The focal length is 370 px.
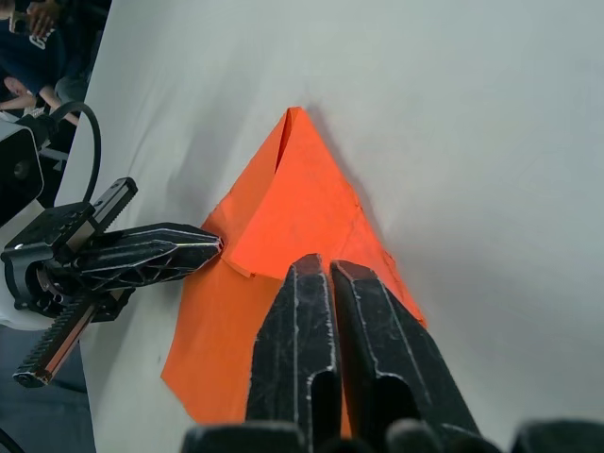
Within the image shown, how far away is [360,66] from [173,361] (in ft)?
0.60

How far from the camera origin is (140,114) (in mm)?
343

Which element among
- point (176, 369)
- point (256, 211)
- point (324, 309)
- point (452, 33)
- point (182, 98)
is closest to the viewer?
point (324, 309)

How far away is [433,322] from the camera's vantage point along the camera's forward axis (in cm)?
10.5

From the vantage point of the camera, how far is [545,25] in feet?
0.31

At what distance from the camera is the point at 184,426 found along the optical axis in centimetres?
19.2

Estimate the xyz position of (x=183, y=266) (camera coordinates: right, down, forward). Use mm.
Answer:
(-61, 20, 188)

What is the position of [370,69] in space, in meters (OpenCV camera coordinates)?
(0.025, -0.059, 0.139)

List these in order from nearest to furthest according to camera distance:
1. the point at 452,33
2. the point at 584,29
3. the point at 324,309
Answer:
the point at 324,309 < the point at 584,29 < the point at 452,33

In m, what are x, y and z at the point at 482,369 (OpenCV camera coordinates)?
(0.046, 0.037, 0.094)

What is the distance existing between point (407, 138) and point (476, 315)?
5.9cm

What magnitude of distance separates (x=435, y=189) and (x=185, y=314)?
0.16 meters

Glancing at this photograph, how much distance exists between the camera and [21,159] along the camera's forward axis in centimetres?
18.4

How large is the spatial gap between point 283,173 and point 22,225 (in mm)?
153

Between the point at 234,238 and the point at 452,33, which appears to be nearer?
the point at 452,33

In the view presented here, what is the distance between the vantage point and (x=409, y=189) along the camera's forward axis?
118 millimetres

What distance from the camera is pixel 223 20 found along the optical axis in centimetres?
24.2

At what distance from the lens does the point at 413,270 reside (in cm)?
11.2

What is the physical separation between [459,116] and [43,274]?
21.1cm

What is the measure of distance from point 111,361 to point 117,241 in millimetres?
143

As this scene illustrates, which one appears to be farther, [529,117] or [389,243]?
[389,243]

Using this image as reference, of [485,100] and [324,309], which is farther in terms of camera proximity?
[485,100]

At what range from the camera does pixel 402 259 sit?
4.57 inches
